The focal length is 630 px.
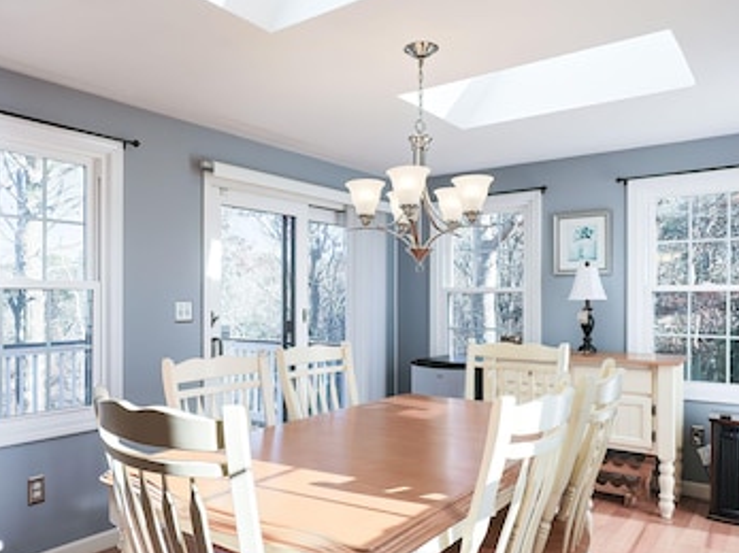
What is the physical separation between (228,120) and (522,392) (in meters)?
2.23

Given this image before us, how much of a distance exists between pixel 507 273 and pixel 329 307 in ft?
4.73

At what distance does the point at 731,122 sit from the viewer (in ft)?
12.8

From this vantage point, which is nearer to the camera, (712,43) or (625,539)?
(712,43)

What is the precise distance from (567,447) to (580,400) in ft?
0.47

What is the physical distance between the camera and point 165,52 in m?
2.68

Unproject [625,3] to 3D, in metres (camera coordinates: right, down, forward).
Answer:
(0.90, -0.97, 2.35)

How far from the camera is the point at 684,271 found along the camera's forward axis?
4345mm

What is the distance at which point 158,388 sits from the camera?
3405mm

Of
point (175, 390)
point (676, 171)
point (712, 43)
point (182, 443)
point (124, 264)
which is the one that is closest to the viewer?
point (182, 443)

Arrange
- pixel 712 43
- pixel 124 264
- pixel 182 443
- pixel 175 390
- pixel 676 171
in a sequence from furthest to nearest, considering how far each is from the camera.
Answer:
pixel 676 171 → pixel 124 264 → pixel 712 43 → pixel 175 390 → pixel 182 443

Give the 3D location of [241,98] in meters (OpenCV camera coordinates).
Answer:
(-0.68, -0.93, 3.31)

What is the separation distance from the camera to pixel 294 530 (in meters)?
1.40

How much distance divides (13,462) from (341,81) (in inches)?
93.2

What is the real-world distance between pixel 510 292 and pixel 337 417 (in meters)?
2.73

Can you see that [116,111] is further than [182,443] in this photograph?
Yes

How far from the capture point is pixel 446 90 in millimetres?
3768

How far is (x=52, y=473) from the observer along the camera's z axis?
116 inches

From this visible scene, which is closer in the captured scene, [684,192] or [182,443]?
[182,443]

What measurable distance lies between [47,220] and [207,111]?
1038mm

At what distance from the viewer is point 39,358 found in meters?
2.98

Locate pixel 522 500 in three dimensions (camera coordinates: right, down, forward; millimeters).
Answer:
(377, 561, 1575)

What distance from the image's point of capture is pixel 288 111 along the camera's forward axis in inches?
140
